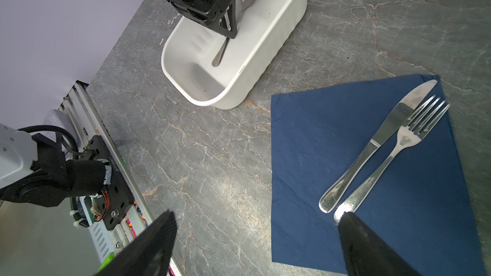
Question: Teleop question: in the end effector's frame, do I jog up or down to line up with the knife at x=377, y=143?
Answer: down

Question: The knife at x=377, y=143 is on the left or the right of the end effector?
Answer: right

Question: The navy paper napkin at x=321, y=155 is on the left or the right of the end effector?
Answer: right

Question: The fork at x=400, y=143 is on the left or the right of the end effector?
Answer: right

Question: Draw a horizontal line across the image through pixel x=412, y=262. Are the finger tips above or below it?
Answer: above

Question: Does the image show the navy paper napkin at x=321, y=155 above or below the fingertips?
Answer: above

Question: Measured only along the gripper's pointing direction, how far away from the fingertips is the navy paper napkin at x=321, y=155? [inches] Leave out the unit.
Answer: 5.2

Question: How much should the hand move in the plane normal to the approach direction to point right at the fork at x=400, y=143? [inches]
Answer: 6.4 to the right, 1.5 down

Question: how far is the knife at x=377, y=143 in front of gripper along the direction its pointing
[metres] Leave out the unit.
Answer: 0.122

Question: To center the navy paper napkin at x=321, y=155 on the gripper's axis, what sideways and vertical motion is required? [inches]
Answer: 3.3 to the right, 2.7 down

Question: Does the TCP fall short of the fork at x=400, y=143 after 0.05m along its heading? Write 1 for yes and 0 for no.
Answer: 1

